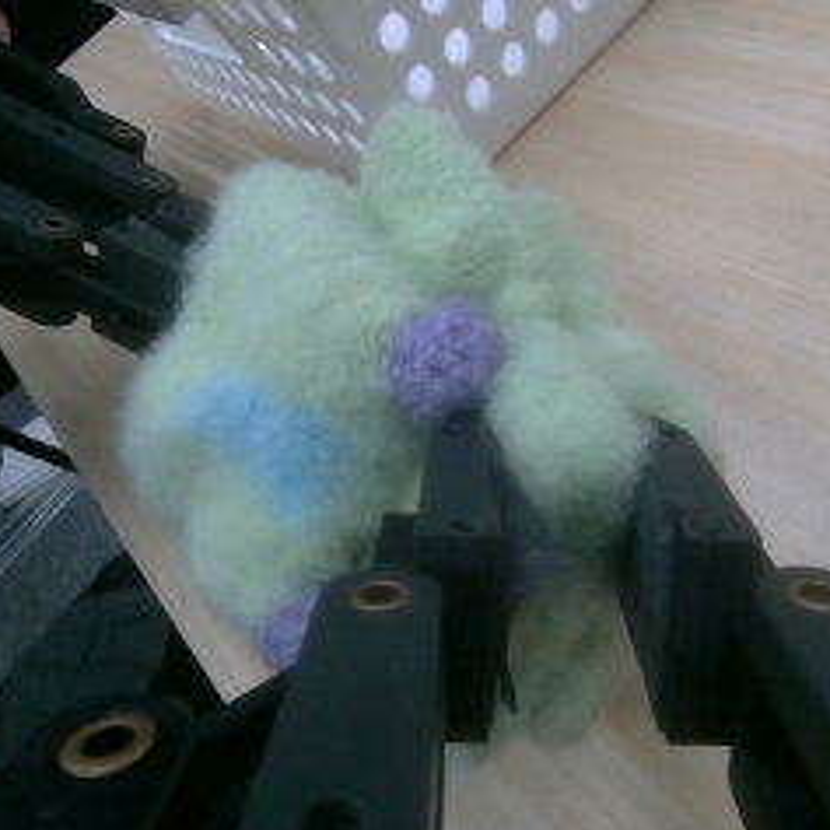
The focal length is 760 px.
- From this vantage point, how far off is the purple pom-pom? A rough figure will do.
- Along the camera's viewing axis, the purple pom-pom is 9 cm out.
